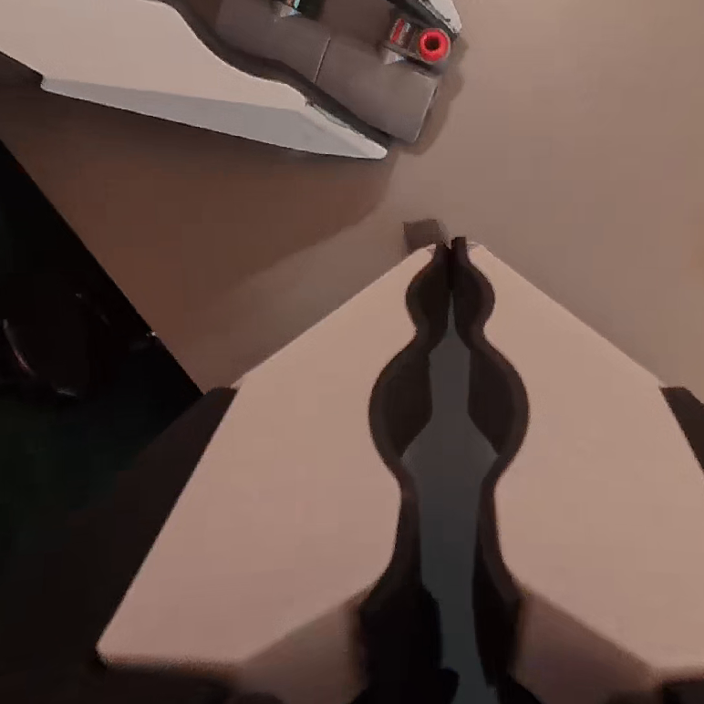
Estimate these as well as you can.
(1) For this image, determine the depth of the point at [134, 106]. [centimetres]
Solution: roughly 14cm
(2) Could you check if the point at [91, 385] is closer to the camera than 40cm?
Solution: yes
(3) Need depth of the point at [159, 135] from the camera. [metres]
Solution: roughly 0.18m
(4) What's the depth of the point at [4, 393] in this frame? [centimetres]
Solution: roughly 18cm
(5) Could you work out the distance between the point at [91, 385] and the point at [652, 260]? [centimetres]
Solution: roughly 13cm
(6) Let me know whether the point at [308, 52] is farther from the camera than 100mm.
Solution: yes
